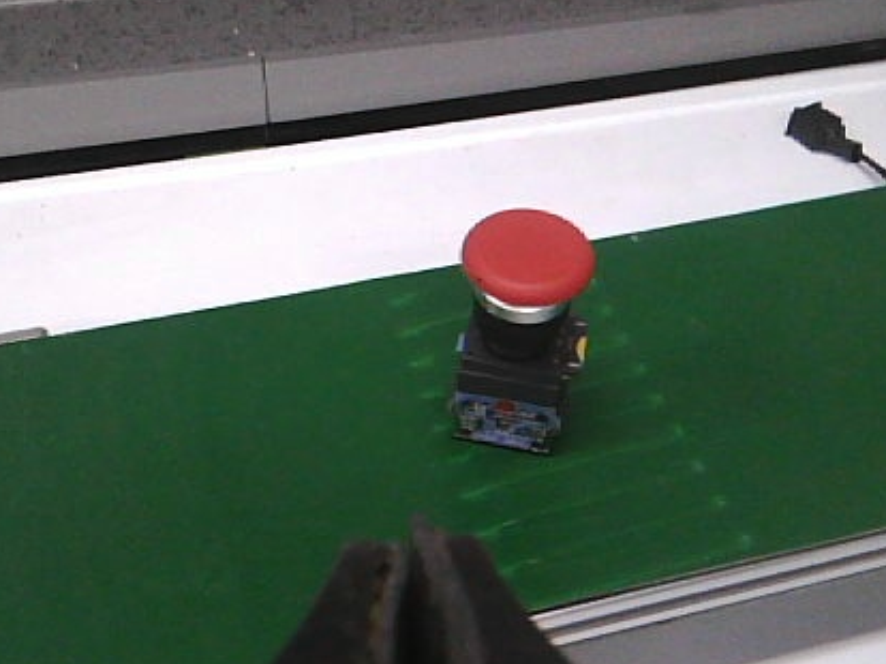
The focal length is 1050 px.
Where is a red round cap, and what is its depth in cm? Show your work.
Position in the image: (525, 255)
Opposite edges: (463, 258), (593, 258)
Apparent size = 593 - 463 = 130 px
Actual size ≈ 3.6 cm
Distance = focal length × actual size / apparent size = 1050 × 3.6 / 130 = 29.1 cm
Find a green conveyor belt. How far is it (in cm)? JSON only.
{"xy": [69, 532], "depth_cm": 32.1}
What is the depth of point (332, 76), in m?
0.546
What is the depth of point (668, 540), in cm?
32.0
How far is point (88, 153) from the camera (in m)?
0.549
